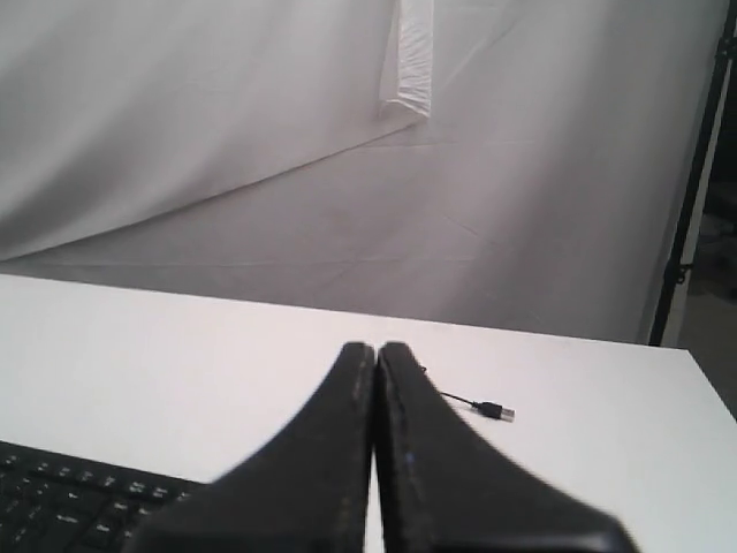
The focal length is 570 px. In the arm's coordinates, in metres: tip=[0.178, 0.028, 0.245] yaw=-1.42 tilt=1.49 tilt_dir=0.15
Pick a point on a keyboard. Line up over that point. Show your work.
Keyboard: at (69, 507)
Where the gripper would land: below the picture
Offset right in the picture ~ -0.197 m
Offset up in the picture ~ 0.196 m
Picture right, in the arm's axes = (cos(yaw), sin(yaw)) = (cos(-1.42), sin(-1.42)) = (0.150, -0.989)
Picture up, in the arm's axes = (-sin(yaw), cos(yaw)) = (0.989, 0.150)
Move = offset right * picture right + offset up * picture up = -0.197 * (0.150, -0.989) + 0.196 * (0.989, 0.150) = (0.164, 0.224) m
Target = tip + move = (0.178, 0.028) + (0.164, 0.224) = (0.342, 0.252) m
Length of the move = sqrt(0.164**2 + 0.224**2) = 0.278 m
Already lined up (within 0.02 m)? 0.278 >= 0.02, so no
